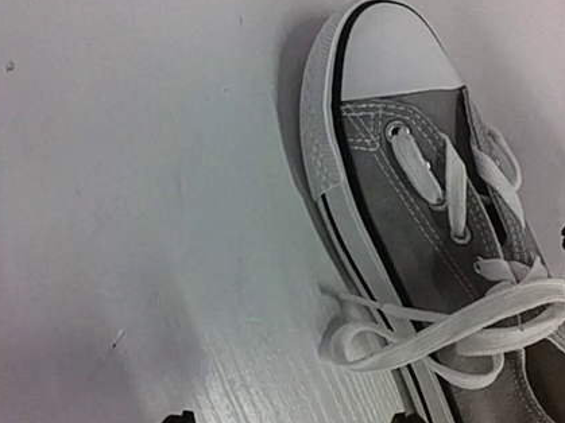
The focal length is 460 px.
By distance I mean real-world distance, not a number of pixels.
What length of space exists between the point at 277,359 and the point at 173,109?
110 mm

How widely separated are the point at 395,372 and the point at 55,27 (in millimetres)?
215

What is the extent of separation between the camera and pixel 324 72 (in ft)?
0.607

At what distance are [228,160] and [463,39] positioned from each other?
7.62 inches

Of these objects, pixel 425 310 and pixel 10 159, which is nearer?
pixel 10 159

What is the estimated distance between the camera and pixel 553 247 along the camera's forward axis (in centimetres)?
26.7

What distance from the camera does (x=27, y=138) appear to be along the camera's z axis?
6.20 inches

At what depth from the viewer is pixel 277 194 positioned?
0.195 meters

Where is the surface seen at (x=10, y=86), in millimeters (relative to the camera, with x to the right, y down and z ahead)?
(-110, -49, 158)

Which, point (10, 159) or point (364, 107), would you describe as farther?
point (364, 107)

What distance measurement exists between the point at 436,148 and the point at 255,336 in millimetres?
103

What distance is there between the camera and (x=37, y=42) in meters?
0.166

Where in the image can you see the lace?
(434, 333)

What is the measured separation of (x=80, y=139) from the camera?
166mm

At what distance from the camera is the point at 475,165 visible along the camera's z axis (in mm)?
178

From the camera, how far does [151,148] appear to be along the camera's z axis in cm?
17.7

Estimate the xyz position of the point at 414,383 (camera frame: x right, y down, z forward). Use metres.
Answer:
(0.058, 0.076, 0.187)
